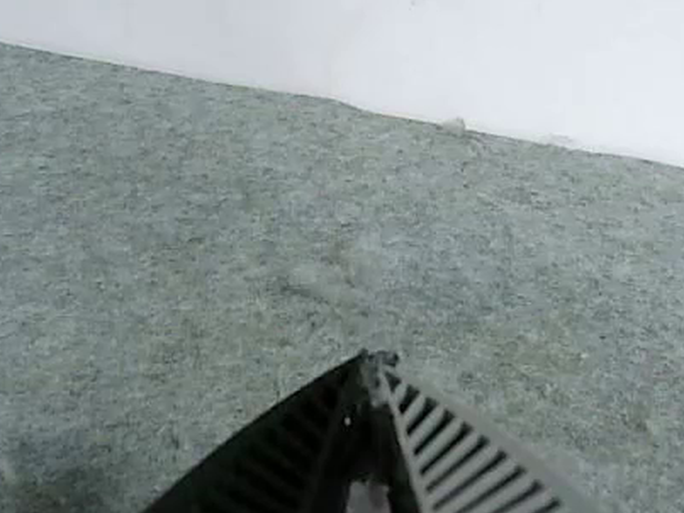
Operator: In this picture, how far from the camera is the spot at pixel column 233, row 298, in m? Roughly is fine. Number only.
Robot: 0.30
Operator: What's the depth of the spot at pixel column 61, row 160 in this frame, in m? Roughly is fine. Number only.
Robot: 0.36
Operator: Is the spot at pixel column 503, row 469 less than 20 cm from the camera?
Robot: yep
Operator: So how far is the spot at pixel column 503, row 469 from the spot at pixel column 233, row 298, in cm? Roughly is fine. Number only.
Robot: 21
